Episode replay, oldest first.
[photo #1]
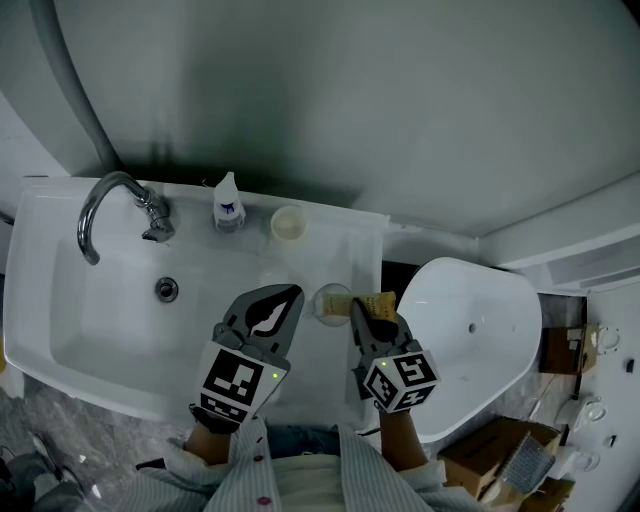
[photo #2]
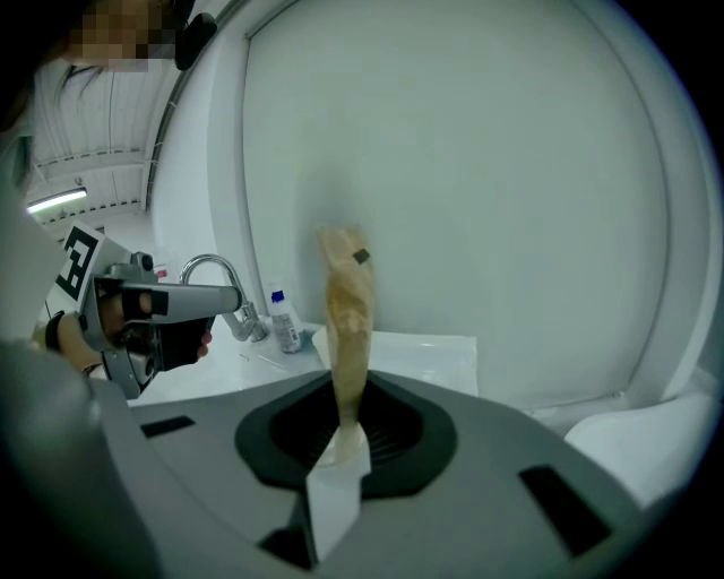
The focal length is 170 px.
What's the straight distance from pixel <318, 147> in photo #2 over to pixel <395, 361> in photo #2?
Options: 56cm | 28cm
56cm
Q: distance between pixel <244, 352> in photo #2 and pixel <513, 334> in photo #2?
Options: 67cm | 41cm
67cm
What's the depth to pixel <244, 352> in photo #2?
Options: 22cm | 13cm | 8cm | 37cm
37cm
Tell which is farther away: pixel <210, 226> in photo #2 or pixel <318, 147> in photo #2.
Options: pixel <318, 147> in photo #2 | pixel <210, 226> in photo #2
pixel <210, 226> in photo #2
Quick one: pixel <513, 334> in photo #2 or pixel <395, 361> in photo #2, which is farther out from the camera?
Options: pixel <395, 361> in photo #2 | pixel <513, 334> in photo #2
pixel <513, 334> in photo #2
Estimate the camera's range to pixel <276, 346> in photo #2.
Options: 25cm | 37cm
37cm
